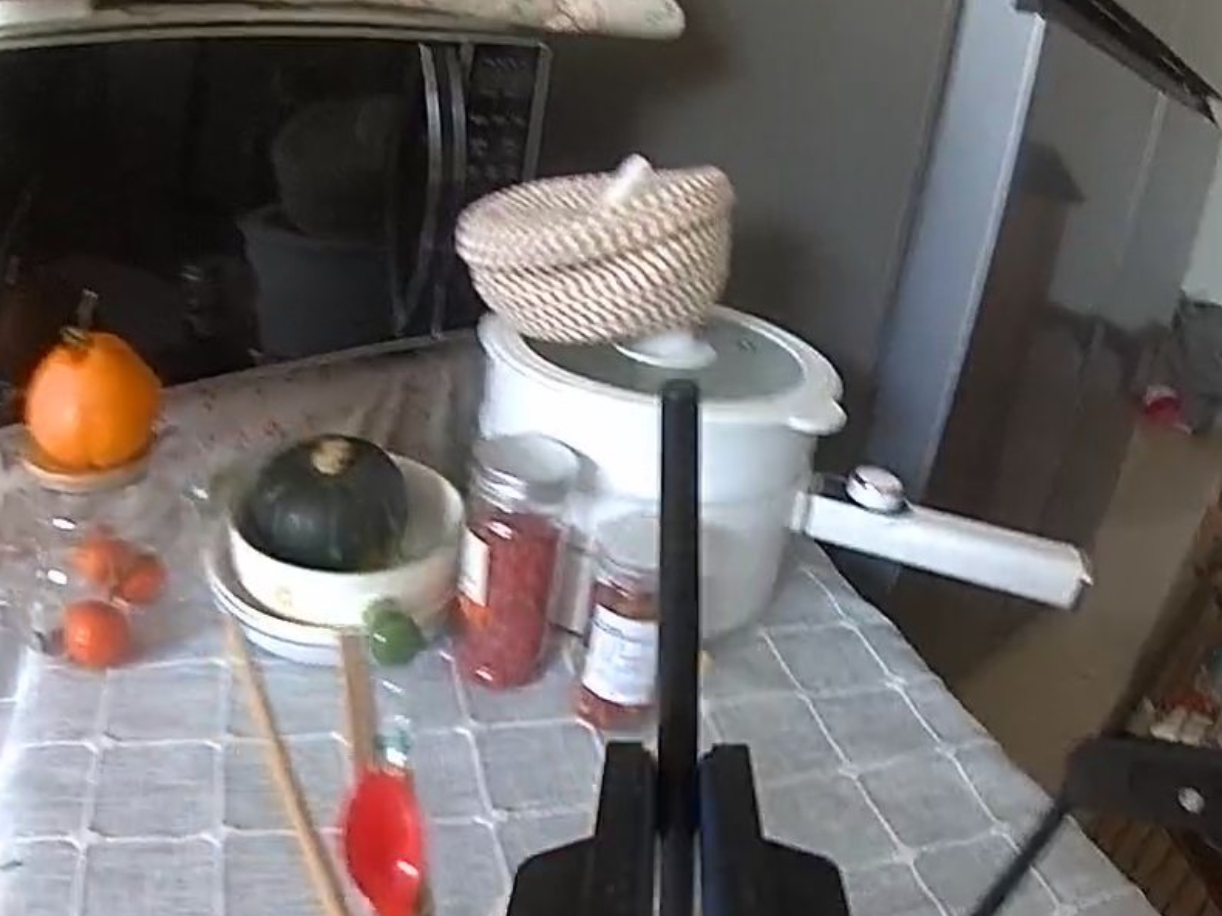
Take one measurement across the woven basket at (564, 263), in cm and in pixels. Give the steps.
Real size ≈ 15.8 cm
Edge pixels: (468, 268), (729, 249)
Apparent size = √((729 - 468)² + (268 - 249)²) = 262 px
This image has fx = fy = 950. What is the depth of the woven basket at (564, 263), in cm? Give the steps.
Distance from the camera = focal length · real size / apparent size = 950 · 15.8 / 262 = 57.3 cm
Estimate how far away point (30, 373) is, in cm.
48.3
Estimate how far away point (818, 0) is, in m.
0.686
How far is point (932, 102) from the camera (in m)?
0.654
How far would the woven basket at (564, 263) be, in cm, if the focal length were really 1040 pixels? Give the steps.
Distance from the camera = focal length · real size / apparent size = 1040 · 15.8 / 262 = 62.7 cm
